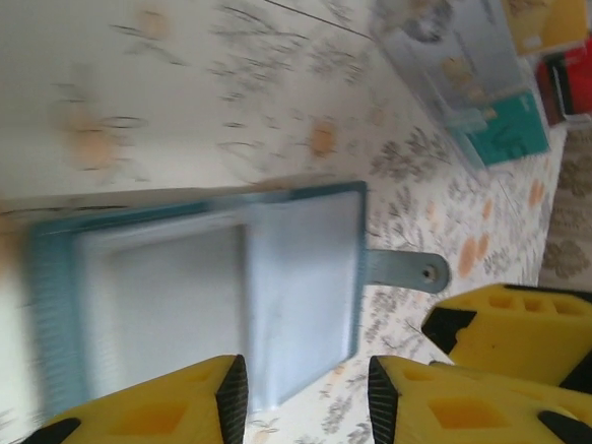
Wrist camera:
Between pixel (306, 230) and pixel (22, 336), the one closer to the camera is pixel (22, 336).
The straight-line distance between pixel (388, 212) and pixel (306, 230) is 89 millimetres.
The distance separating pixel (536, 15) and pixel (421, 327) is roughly 180 millimetres.
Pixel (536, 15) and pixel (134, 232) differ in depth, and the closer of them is pixel (134, 232).
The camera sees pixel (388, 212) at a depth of 246 millimetres.
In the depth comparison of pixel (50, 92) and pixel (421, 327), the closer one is pixel (50, 92).
